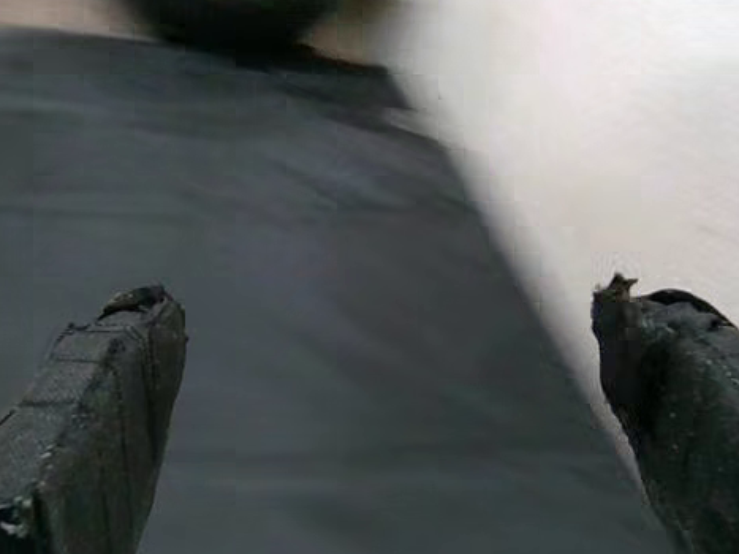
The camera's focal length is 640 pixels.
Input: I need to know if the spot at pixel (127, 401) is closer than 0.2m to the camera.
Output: yes
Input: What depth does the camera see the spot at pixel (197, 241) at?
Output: 39.2cm
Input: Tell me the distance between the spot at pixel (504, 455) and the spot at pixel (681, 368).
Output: 20.5cm
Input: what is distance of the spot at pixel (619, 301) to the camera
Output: 9.8cm
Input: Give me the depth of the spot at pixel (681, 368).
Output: 8.3cm
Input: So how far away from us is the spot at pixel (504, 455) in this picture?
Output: 27.7cm
